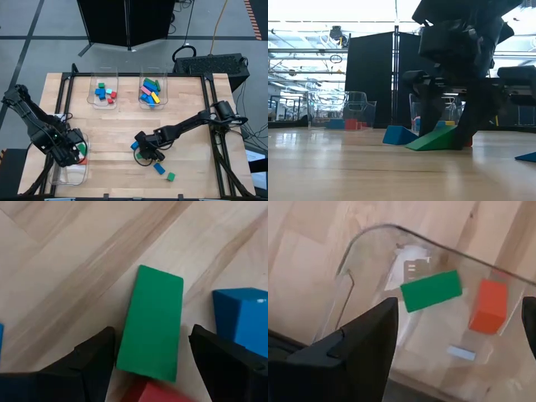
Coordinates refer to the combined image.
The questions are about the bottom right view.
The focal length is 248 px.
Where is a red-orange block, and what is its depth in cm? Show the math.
Pixel: (489, 305)
Endpoints: (484, 333), (498, 282)
Size in the image = sqrt((498 - 484)^2 + (333 - 282)^2) = 53 px
Actual size: about 5.8 cm
Distance = focal length * actual size / size in the image = 248 * 5.8 / 53 = 27.1 cm
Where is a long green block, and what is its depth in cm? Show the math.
Pixel: (431, 290)
Endpoints: (403, 299), (460, 281)
Size in the image = sqrt((460 - 403)^2 + (299 - 281)^2) = 60 px
Actual size: about 6.7 cm
Distance = focal length * actual size / size in the image = 248 * 6.7 / 60 = 27.7 cm
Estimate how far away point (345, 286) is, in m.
0.29
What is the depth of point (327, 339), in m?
0.07
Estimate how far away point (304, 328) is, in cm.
29.0
